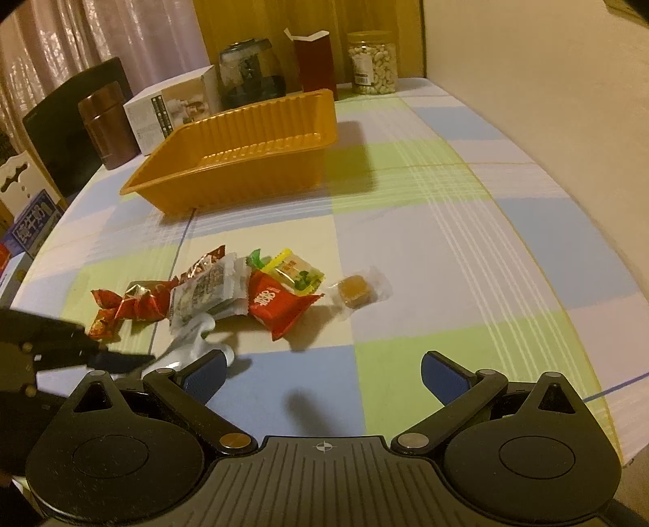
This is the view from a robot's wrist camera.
In camera coordinates, the peanut jar seen at [371, 63] has a depth of 47 cm.
The camera is separated from the white box seen at [170, 110] by 47 cm.
The yellow packet seen at [292, 272] lies at a distance from the peanut jar seen at [371, 63] of about 49 cm.
The distance from the point at [312, 374] to the empty orange tray seen at [243, 162] is 22 cm.
